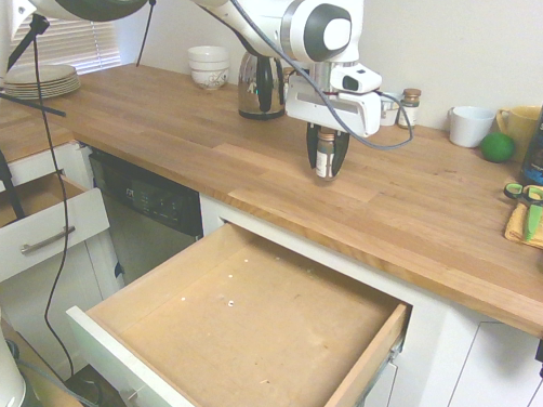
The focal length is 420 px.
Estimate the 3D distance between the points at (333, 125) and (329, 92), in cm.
6.2
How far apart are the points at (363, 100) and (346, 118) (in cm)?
5.4
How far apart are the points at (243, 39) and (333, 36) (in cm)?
15.5
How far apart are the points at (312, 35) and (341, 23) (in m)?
0.058
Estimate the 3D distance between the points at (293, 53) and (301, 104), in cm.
16.9
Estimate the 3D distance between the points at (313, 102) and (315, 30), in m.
0.191
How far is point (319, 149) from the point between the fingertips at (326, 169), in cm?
4.2
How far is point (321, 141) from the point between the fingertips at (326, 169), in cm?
5.8
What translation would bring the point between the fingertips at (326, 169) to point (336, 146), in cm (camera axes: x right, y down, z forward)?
1.2, -3.8, -5.3
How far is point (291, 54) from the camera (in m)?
0.675
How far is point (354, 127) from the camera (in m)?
0.765
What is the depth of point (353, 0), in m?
0.681
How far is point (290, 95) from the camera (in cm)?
84.2
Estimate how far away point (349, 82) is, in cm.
72.3
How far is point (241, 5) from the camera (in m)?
0.654
